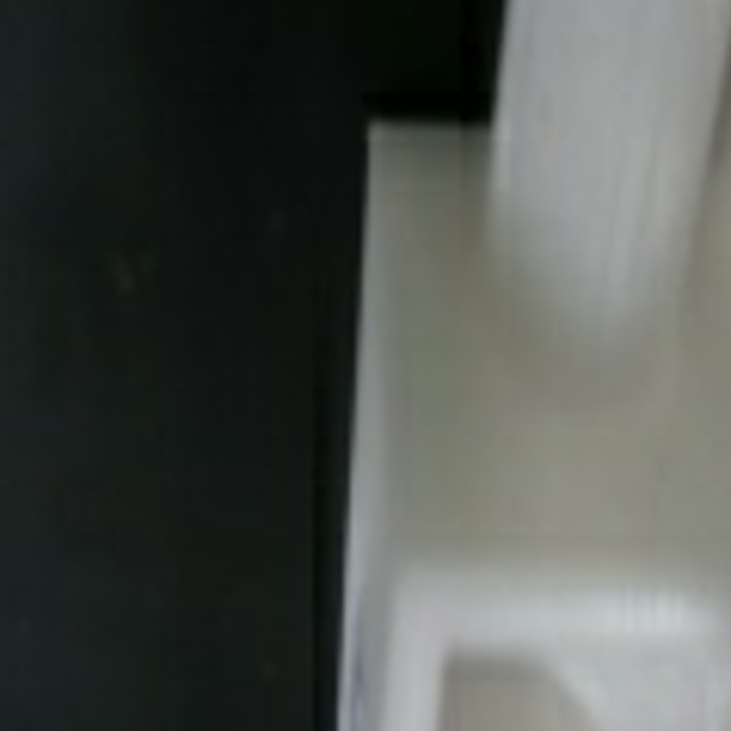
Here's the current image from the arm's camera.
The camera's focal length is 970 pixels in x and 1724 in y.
distance from camera to pixel [482, 592]?
(1) 0.072 metres (2) 0.042 metres
Answer: 1
how much behind pixel [531, 549] is pixel [254, 328]
(1) 0.009 metres (2) 0.027 metres (3) 0.015 metres
Answer: 2
How far does the camera sit from pixel [396, 199]?
(1) 0.133 metres (2) 0.087 metres (3) 0.037 metres (4) 0.057 metres
Answer: 2
Depth estimate for pixel [150, 703], please.
(1) 0.122 metres (2) 0.027 metres (3) 0.256 metres (4) 0.058 metres
Answer: 1
How far does the camera sit from pixel [660, 623]?
(1) 0.017 metres (2) 0.035 metres (3) 0.073 metres
Answer: 3
Tell me the distance from the viewpoint to pixel [58, 506].
(1) 0.379 metres (2) 0.164 metres (3) 0.108 metres (4) 0.249 metres
Answer: 3
how far is it pixel [531, 549] to pixel [482, 592]
Answer: 0.004 metres.
Checking: how far is pixel [150, 703] from pixel [58, 506]?
Answer: 0.021 metres.
